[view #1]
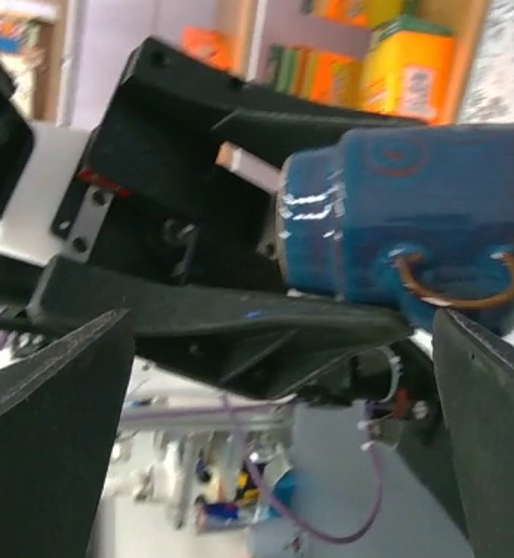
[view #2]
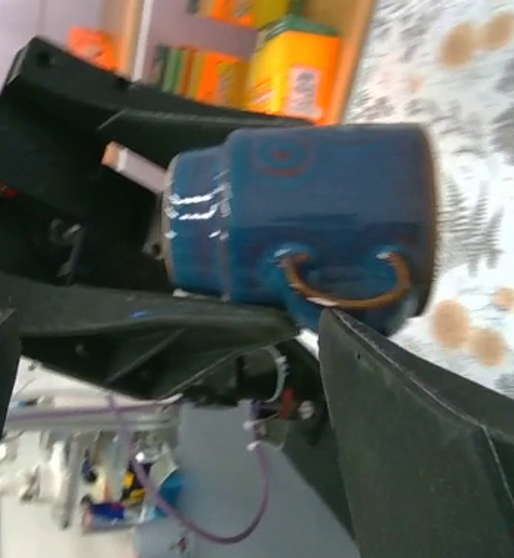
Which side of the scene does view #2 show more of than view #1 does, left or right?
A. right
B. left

A

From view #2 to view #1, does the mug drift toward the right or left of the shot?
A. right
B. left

A

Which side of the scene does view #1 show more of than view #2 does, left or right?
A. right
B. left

B

